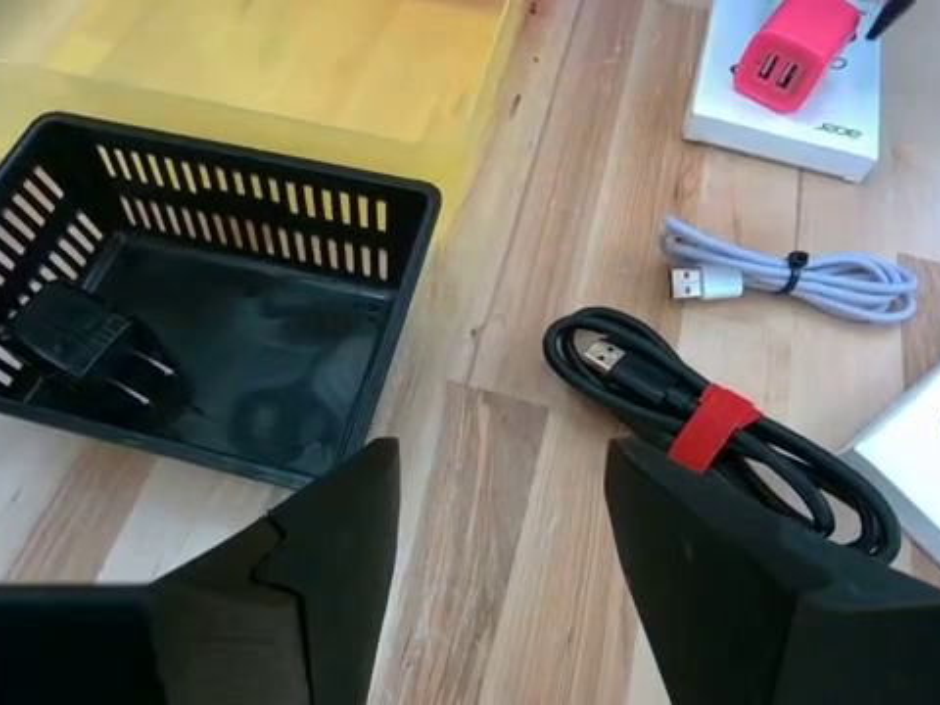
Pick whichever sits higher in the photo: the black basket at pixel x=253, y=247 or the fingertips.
the black basket at pixel x=253, y=247

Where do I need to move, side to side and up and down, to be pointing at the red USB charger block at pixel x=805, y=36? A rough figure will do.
138 millimeters to the right, 93 millimeters up

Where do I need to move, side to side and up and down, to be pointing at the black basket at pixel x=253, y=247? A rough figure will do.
91 millimeters to the left, 10 millimeters up

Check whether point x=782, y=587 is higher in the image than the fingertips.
no

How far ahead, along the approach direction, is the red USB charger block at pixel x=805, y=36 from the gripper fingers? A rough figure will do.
198 millimeters

